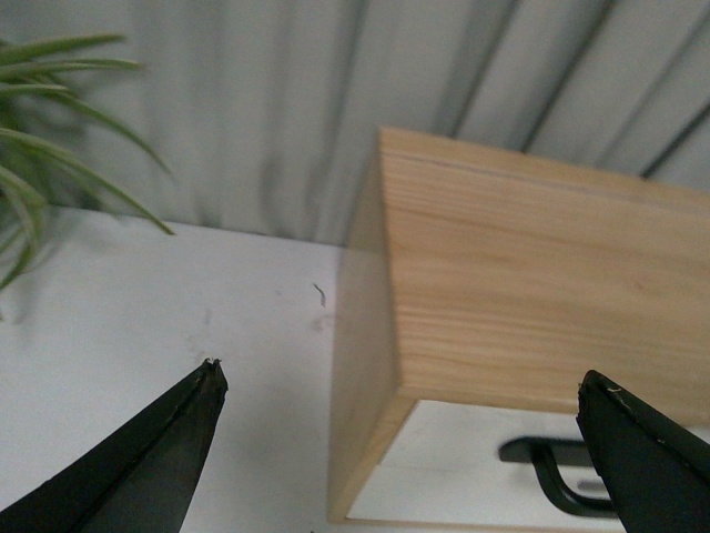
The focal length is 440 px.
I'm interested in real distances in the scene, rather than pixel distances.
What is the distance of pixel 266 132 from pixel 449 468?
35.5cm

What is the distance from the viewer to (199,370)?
93mm

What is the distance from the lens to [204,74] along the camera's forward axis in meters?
0.42

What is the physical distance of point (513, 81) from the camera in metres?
0.40

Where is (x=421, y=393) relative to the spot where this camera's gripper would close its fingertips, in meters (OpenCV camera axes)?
(0.023, 0.036, 0.108)

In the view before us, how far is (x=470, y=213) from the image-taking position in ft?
1.07

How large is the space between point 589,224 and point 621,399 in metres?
0.31

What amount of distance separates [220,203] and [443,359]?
0.40 metres

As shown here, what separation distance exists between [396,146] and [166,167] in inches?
10.58

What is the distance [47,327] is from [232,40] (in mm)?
318

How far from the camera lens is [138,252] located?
0.51 m

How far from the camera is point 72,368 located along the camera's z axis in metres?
0.40

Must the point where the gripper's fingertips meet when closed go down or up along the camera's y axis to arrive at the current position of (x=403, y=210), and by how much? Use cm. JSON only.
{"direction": "up", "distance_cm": 6.5}

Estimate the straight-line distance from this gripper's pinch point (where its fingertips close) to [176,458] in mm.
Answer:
48

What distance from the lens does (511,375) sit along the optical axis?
0.22 meters

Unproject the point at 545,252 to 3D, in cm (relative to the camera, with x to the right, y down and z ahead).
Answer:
(13.4, -1.4, 31.0)

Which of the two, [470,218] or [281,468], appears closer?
[470,218]

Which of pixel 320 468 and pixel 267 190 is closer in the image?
pixel 320 468

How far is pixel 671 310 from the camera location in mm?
295

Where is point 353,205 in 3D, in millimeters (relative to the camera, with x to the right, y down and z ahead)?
(-2, -78, 518)

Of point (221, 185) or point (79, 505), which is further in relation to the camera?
point (221, 185)

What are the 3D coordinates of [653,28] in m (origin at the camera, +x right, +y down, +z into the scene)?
(0.242, -0.198, 0.355)

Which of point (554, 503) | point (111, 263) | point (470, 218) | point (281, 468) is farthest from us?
point (111, 263)

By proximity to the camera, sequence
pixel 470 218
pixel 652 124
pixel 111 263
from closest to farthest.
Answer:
pixel 470 218, pixel 652 124, pixel 111 263

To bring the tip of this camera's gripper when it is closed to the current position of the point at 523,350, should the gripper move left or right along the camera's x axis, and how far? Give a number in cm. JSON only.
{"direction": "right", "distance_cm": 8.1}

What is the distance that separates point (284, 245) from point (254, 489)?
303 millimetres

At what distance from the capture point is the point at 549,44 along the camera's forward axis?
0.38 metres
